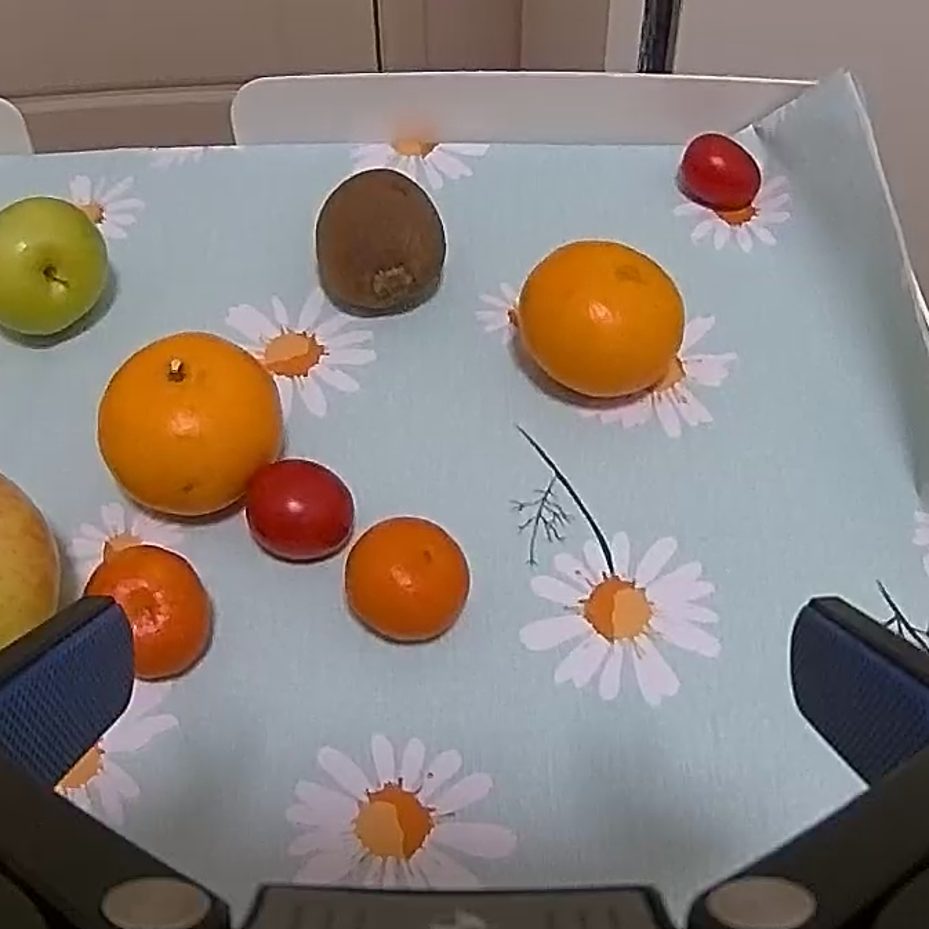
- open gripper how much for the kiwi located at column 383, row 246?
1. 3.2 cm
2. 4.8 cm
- 2
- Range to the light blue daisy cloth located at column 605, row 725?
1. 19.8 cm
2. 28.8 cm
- 2
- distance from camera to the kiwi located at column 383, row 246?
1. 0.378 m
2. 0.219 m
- 1
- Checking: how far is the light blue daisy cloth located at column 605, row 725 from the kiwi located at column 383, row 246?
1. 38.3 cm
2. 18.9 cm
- 2
